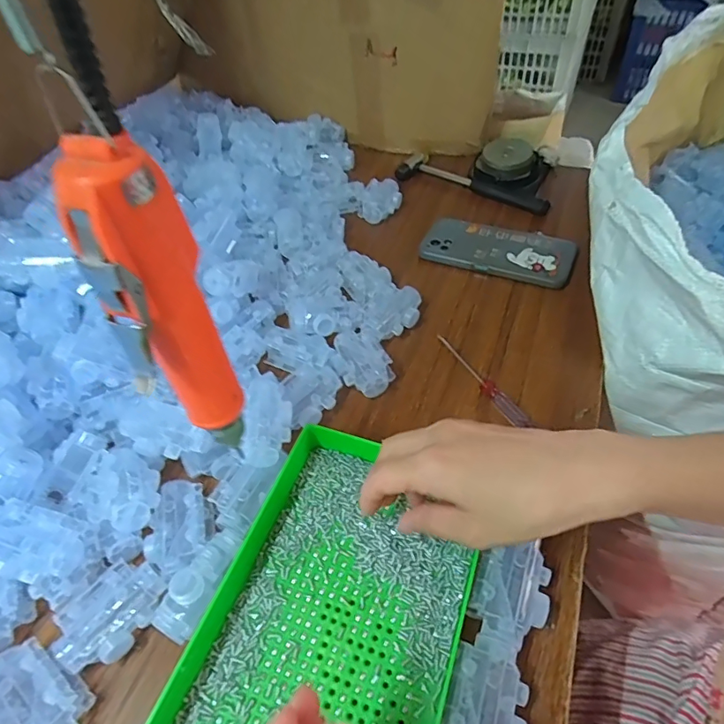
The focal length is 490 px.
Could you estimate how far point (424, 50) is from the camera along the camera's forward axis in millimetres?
617

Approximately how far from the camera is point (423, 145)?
2.350 feet

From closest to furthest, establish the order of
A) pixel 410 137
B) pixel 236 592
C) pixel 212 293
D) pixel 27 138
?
pixel 236 592
pixel 212 293
pixel 27 138
pixel 410 137

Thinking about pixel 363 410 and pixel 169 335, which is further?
pixel 363 410

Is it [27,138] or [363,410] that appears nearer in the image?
[363,410]

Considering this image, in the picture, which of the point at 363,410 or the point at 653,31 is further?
the point at 653,31

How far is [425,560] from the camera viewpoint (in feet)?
1.095

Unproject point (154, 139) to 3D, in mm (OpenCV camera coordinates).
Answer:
(-270, -288, 642)

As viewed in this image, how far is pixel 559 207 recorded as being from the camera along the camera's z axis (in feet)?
1.951

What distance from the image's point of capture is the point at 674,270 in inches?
14.01

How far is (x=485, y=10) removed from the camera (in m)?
0.574

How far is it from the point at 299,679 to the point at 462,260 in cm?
41.8

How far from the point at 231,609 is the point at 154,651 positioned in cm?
5.7

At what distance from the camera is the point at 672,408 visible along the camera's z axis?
0.408 m

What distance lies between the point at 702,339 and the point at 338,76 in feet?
1.882

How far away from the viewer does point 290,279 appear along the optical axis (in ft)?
1.750

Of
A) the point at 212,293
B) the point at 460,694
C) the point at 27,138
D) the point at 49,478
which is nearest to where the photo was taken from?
the point at 460,694

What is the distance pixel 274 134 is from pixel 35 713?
2.079 ft

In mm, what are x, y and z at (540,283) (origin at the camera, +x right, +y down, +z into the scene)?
(187, -82, 516)

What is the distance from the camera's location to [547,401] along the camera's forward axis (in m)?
0.427

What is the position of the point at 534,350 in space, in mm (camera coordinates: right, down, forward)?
(162, -10, 464)

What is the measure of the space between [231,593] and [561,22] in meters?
1.932

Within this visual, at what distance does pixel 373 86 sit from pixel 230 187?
0.262 m
